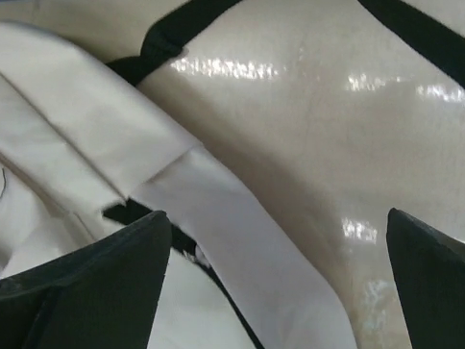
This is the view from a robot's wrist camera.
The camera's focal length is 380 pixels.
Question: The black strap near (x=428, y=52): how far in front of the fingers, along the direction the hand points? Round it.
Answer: 12 cm

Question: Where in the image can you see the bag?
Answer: (x=235, y=254)

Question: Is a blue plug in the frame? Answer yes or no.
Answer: no

